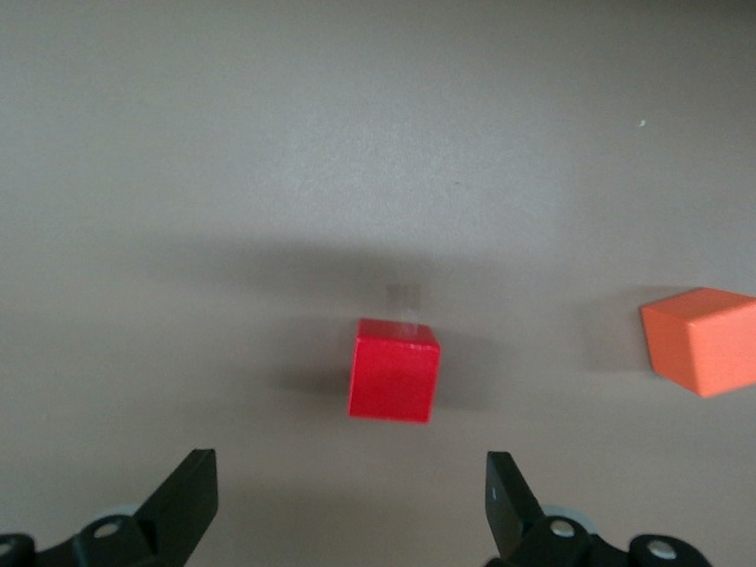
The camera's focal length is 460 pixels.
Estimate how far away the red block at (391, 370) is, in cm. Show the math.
Real size ≈ 4.7 cm
Edges: (352, 366), (436, 375)
Size in the image = √((436 - 352)² + (375 - 366)²) = 84 px
Depth = focal length · real size / size in the image = 460 · 4.7 / 84 = 25.7 cm
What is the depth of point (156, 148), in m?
0.282
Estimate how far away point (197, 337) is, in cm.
30.4
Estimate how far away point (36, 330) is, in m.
0.299
